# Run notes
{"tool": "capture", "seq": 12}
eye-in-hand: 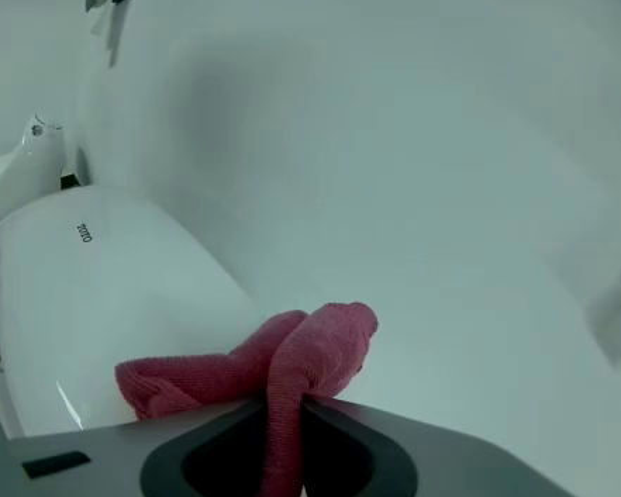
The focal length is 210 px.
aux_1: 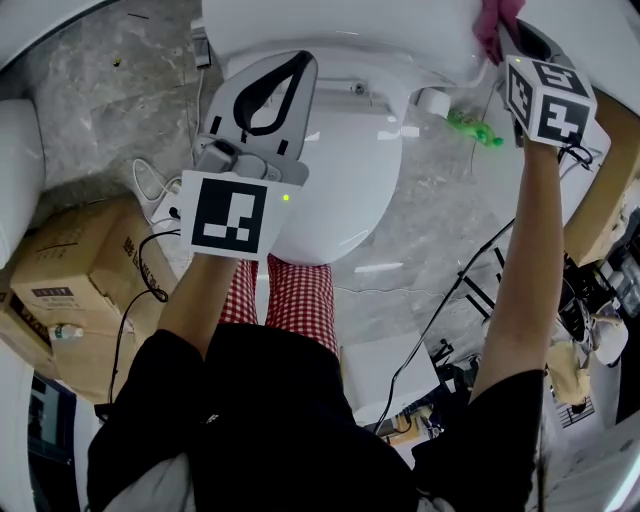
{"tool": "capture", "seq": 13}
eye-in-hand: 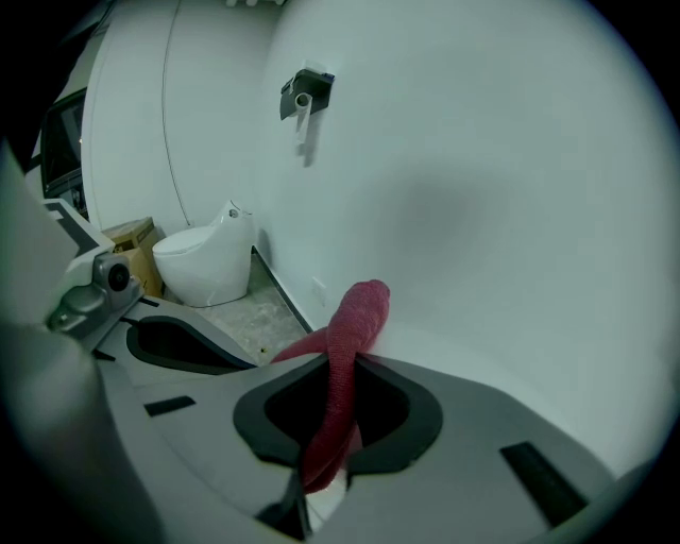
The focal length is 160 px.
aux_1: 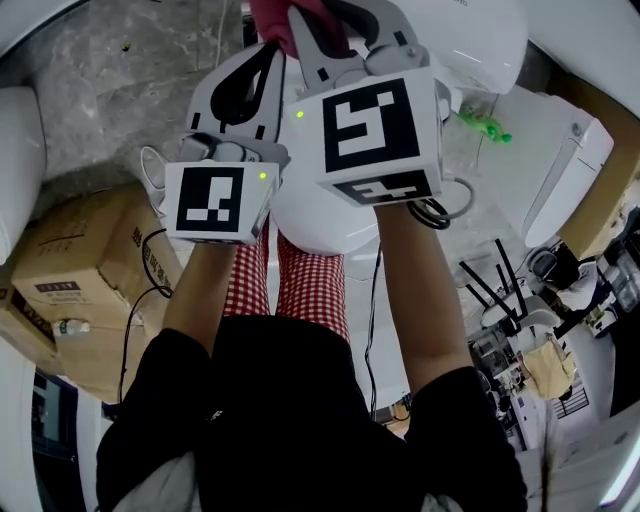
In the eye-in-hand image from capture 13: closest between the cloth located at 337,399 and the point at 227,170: The cloth located at 337,399.
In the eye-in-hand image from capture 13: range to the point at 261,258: 135.2cm.
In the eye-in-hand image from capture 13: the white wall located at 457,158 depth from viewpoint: 19.3cm.
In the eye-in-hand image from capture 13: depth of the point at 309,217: 57.9cm.
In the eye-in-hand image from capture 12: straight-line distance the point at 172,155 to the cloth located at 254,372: 43.2cm.
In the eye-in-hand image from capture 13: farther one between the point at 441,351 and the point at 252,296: The point at 252,296.
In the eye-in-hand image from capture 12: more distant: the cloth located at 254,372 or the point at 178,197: The point at 178,197.
